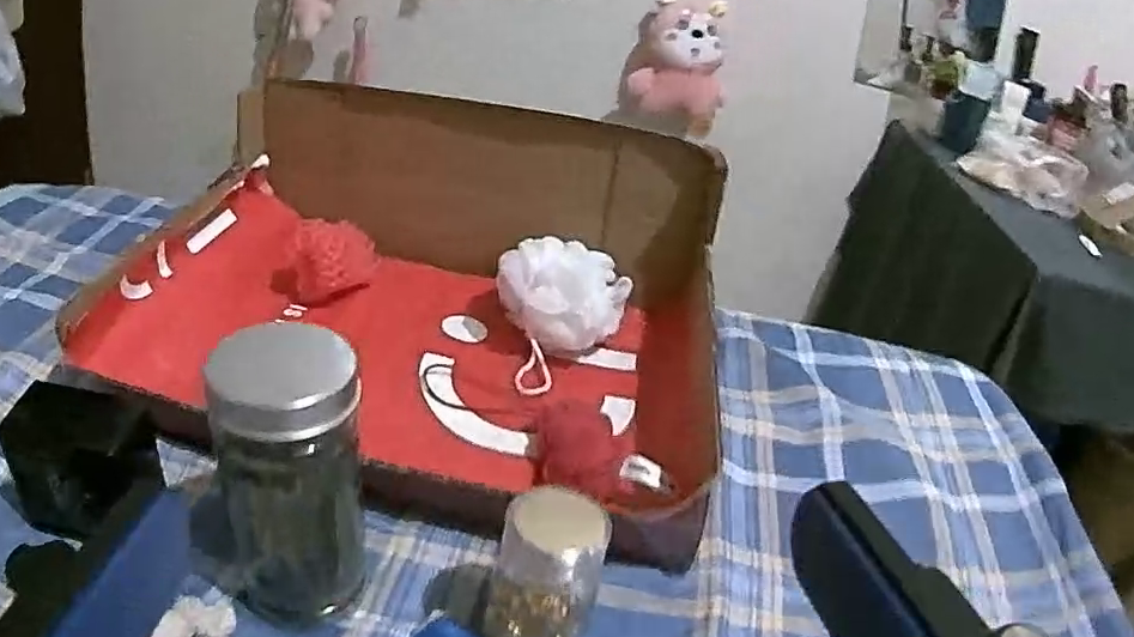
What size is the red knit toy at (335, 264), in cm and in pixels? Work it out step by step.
Actual span: about 5.1 cm
Endpoints: (335, 222), (335, 296)
Span in the image = 296 - 222 = 74 px
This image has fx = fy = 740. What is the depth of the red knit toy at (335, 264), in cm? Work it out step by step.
Distance = focal length * actual span / span in the image = 740 * 5.1 / 74 = 51.0 cm
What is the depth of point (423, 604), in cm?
31.0
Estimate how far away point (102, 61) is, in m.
1.599
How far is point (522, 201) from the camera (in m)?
0.545
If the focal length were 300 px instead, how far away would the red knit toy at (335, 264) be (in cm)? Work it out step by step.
Distance = focal length * actual span / span in the image = 300 * 5.1 / 74 = 20.7 cm
